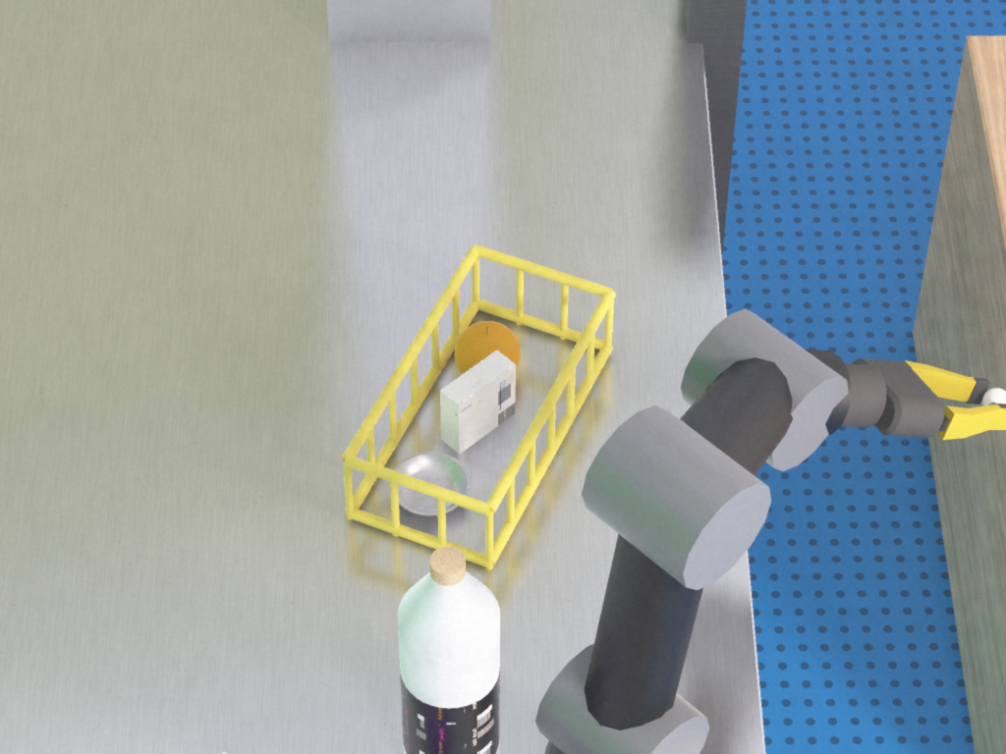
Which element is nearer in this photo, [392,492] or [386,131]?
[392,492]

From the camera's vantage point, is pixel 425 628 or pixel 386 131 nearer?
pixel 425 628

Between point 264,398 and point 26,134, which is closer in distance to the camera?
point 264,398

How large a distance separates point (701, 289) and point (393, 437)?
39.0cm

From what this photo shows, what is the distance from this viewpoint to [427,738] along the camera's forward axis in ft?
7.816

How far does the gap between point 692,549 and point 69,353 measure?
3.005 feet

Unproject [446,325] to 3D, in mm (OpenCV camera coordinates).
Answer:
(-60, -54, 2832)

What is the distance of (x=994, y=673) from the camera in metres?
3.320

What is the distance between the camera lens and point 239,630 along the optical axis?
2.577m

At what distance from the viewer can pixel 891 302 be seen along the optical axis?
3.966 m

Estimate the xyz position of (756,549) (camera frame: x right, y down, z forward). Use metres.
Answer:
(0.347, 0.236, 3.671)

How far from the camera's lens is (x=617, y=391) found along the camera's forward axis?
277.4 centimetres

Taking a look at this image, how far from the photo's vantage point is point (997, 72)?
3.430m

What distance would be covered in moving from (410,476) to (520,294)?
302 mm

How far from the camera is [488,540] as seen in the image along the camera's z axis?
258.9 centimetres

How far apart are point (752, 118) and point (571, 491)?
1.647 meters

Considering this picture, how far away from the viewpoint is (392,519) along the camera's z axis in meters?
2.633
